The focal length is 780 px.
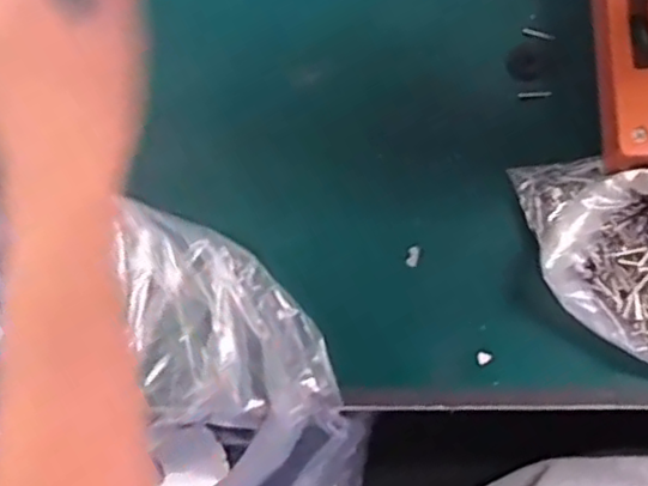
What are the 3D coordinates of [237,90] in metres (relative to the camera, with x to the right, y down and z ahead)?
(-0.048, -0.089, 0.455)

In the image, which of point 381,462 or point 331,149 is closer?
point 331,149

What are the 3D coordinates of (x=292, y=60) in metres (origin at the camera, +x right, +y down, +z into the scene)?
(-0.017, -0.107, 0.454)

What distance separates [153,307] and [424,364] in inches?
5.97

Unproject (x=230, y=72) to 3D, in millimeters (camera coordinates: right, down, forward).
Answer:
(-52, -99, 454)

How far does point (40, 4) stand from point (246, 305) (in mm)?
180

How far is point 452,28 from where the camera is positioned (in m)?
0.438

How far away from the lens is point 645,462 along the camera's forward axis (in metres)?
0.505

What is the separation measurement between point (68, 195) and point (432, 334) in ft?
0.661

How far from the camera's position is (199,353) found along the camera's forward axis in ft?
1.444

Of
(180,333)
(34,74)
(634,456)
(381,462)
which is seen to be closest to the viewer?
(34,74)

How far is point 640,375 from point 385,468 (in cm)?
23.0

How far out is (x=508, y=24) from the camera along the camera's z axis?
43.4 cm

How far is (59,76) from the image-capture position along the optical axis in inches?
13.60

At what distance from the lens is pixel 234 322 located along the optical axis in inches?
17.06

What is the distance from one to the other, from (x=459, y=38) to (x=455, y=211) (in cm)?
9.9

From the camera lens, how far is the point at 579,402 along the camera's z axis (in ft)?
1.325

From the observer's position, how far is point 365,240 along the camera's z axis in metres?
0.454

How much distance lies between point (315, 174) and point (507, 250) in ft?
0.391

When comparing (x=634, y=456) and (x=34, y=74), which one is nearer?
(x=34, y=74)

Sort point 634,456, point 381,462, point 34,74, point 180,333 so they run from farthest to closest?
point 381,462
point 634,456
point 180,333
point 34,74

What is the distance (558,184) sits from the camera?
0.400 meters
